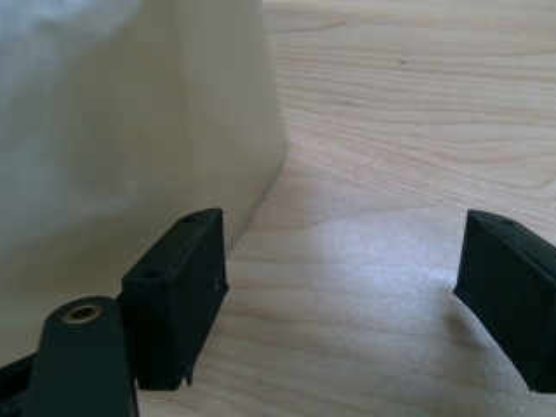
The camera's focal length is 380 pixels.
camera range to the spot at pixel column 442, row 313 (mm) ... 106
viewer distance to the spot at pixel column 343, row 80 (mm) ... 166
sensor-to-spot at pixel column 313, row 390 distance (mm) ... 103
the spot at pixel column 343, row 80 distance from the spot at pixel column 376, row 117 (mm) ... 27
